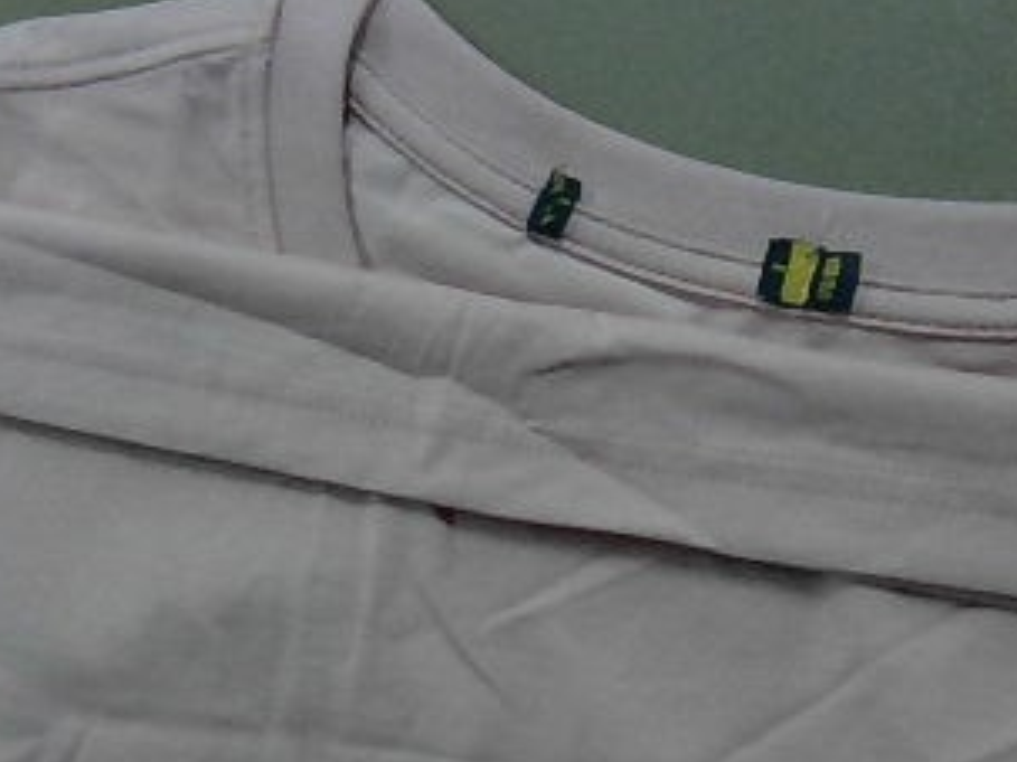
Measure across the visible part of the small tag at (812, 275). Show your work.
Real size ≈ 1.7 cm
Edge pixels: (764, 269), (857, 282)
Size in pixels = √((857 − 764)² + (282 − 269)²) = 94 px
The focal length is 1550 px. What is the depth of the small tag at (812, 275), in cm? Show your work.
Depth = focal length × real size / size in pixels = 1550 × 1.7 / 94 = 28.0 cm
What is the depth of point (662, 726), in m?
0.279
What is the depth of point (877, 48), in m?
0.283
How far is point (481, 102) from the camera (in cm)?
29.8
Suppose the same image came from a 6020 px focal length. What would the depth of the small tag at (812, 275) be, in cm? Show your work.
Depth = focal length × real size / size in pixels = 6020 × 1.7 / 94 = 108.9 cm
